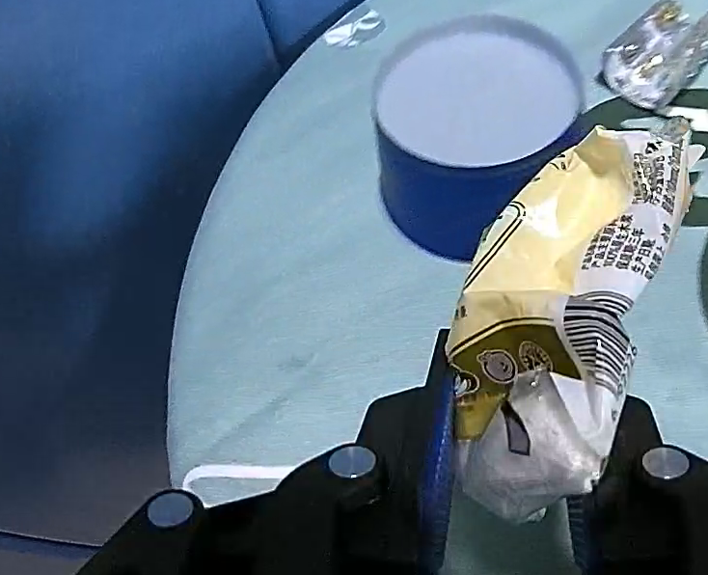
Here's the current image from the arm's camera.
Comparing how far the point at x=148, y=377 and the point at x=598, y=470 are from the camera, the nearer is the point at x=598, y=470.
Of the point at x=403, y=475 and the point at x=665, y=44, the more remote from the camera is the point at x=665, y=44.
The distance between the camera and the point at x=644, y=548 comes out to 6 centimeters.
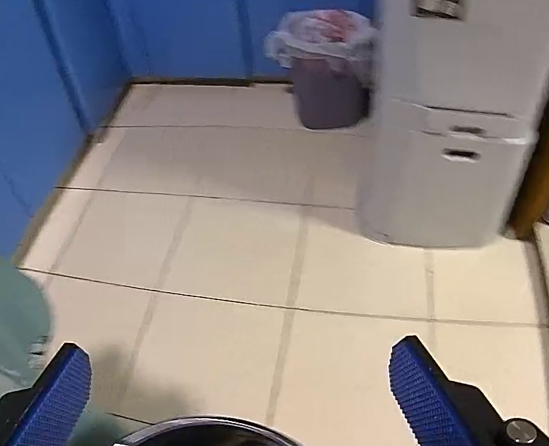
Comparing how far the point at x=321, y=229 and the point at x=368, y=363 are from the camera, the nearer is the point at x=368, y=363.
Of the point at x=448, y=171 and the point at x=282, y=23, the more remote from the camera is the point at x=282, y=23.
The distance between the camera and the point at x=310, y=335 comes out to 86 centimeters.
